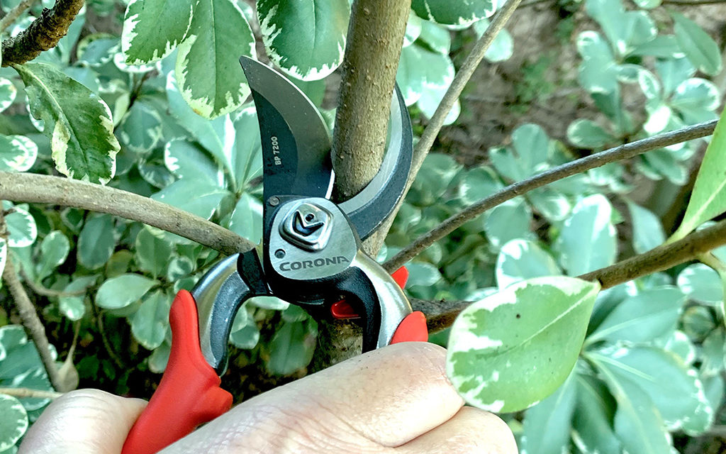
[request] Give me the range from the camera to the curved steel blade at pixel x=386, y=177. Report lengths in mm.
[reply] 322 mm
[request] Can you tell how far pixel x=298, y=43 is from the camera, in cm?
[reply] 30.9 cm
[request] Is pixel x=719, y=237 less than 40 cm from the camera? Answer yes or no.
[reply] Yes
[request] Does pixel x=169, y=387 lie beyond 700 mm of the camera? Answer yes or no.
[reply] No
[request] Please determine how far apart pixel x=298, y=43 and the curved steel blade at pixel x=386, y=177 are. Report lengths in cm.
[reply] 6.7 cm
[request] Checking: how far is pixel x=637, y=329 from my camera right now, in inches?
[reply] 17.4 in
